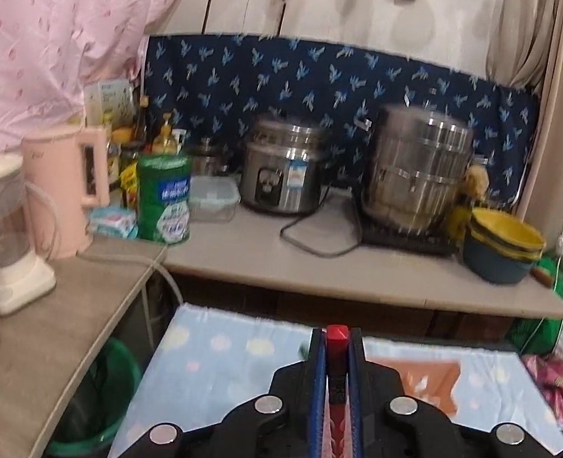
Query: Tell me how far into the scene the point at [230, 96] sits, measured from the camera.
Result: 112.5 centimeters.
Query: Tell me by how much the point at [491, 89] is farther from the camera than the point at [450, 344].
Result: 40.3 centimeters.
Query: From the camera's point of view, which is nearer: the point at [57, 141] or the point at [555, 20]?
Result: The point at [57, 141].
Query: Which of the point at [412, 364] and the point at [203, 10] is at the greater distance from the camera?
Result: The point at [203, 10].
